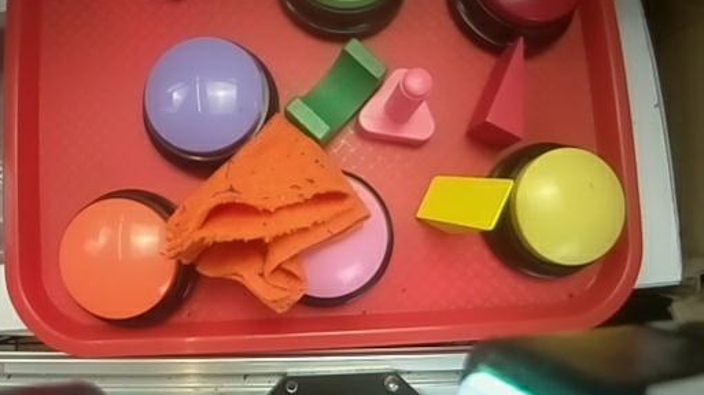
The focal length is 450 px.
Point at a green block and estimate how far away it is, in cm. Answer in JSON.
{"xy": [338, 92], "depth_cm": 28.3}
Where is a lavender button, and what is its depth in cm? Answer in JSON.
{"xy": [207, 95], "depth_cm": 26.6}
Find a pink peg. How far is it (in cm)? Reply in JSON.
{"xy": [402, 103], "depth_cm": 26.2}
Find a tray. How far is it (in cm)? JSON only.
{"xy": [32, 188], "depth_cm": 29.2}
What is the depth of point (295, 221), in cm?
23.1
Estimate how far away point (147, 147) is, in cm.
29.8
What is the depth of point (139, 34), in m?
0.302
